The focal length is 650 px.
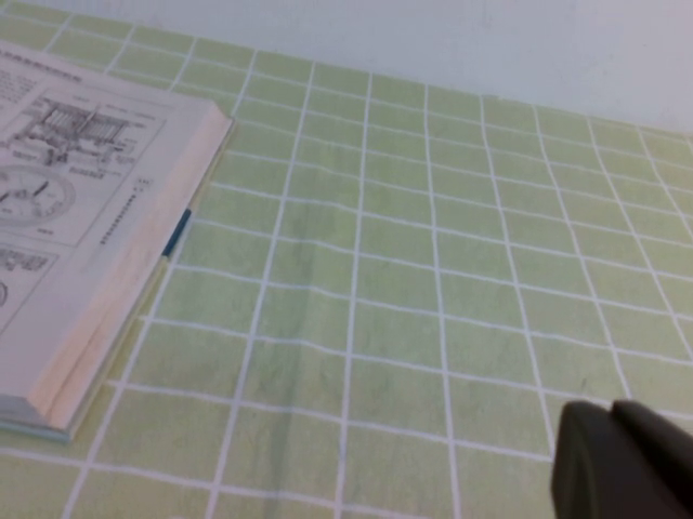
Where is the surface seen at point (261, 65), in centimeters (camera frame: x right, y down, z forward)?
(-6.7, -16.9, 53.4)

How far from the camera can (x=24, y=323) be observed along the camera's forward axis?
27.2cm

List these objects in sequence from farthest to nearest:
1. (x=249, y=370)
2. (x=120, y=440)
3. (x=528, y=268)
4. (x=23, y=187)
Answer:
(x=528, y=268), (x=23, y=187), (x=249, y=370), (x=120, y=440)

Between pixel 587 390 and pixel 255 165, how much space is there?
0.239 metres

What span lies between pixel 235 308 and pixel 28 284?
0.092m

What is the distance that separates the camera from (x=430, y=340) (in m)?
0.336

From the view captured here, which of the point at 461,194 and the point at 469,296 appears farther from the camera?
the point at 461,194

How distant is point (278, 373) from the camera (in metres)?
0.299

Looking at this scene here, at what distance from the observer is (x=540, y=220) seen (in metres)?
0.443

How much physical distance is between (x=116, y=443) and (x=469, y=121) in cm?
38.7

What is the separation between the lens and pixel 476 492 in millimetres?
275

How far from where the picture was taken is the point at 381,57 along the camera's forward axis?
55.9 cm

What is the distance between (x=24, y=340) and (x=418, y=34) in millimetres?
405

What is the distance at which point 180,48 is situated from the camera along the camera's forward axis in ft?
1.723

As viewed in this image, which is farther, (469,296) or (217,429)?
(469,296)

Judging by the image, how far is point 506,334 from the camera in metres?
0.350

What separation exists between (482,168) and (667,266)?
0.463 ft

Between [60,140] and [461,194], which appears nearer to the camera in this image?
[60,140]

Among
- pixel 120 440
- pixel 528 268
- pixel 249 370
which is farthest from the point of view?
pixel 528 268

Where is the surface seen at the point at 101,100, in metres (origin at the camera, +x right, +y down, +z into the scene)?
(-0.153, -0.110, 0.417)

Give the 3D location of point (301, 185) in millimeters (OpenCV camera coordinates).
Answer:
(-27, -57, 417)

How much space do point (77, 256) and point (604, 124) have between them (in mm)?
463

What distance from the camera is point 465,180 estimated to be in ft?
1.523
